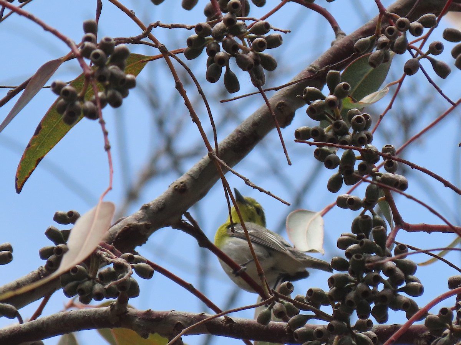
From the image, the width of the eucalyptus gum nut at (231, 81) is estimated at 0.9cm.
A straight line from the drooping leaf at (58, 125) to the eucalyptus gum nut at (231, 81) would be 12.5cm long.
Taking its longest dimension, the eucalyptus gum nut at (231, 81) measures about 1.7cm.
